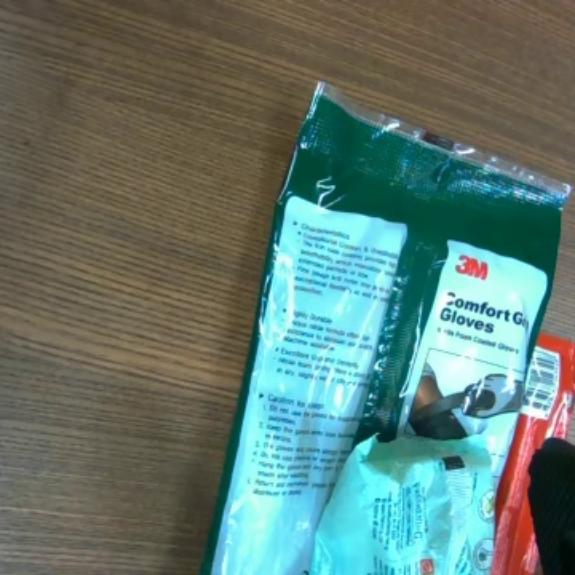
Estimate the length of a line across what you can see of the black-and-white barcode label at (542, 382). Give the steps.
Physical size ≈ 3.2 cm
Edge pixels: (537, 417), (547, 350)
Apparent size = √((547 − 537)² + (417 − 350)²) = 68 px
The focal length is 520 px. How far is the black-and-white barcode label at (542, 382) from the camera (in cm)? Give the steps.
Depth = focal length × physical size ÷ apparent size = 520 × 3.2 ÷ 68 = 24.5 cm
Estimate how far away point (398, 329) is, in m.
0.213
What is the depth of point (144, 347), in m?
0.201
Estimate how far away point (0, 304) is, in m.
0.187
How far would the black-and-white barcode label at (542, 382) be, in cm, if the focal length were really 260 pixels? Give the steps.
Depth = focal length × physical size ÷ apparent size = 260 × 3.2 ÷ 68 = 12.2 cm
